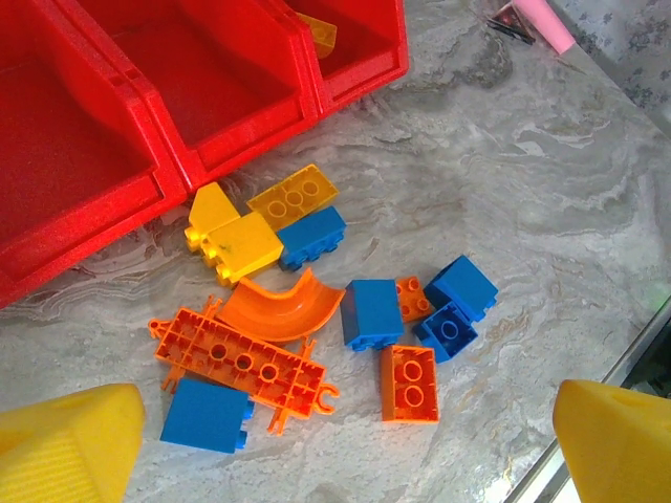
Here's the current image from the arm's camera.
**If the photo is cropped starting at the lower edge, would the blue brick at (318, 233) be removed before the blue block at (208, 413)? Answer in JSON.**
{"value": "no"}

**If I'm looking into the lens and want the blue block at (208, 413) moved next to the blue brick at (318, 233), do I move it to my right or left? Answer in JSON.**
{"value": "left"}

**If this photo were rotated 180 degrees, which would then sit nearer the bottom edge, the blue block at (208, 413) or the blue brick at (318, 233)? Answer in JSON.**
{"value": "the blue brick"}

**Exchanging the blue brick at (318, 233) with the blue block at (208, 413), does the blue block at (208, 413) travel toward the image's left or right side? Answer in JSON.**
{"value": "right"}

